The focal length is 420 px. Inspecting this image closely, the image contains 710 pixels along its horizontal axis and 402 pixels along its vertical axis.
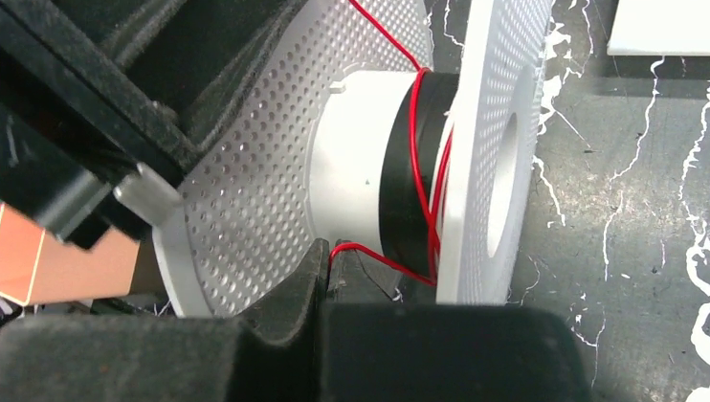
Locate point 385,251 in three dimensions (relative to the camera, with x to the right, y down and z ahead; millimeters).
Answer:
(11, 18, 148)

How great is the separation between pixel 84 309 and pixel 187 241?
1.233ft

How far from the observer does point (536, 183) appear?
26.5 cm

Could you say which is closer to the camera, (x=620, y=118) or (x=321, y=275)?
(x=321, y=275)

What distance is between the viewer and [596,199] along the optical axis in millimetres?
250

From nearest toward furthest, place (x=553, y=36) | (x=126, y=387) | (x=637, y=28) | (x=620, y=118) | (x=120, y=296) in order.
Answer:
(x=126, y=387), (x=637, y=28), (x=620, y=118), (x=553, y=36), (x=120, y=296)

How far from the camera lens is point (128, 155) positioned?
0.233ft

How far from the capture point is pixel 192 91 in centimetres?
8.9

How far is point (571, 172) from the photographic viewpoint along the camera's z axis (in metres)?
0.257

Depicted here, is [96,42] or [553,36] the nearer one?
[96,42]

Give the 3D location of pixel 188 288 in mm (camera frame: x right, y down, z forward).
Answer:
(-47, 25, 116)

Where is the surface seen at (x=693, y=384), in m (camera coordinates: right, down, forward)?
(0.182, 0.099, 0.222)

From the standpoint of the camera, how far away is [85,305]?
1.320ft

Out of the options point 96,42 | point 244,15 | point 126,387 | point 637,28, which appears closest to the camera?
point 126,387

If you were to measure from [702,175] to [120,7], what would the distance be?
28.6 cm

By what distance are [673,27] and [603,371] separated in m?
0.191

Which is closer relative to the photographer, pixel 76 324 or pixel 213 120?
pixel 76 324

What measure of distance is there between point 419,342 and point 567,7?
0.306 meters

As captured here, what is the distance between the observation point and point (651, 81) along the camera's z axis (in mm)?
246

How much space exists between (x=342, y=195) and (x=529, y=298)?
0.174 metres

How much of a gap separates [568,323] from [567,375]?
25.3 centimetres

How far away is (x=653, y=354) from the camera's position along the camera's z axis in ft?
0.755

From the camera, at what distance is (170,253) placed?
11.0 centimetres
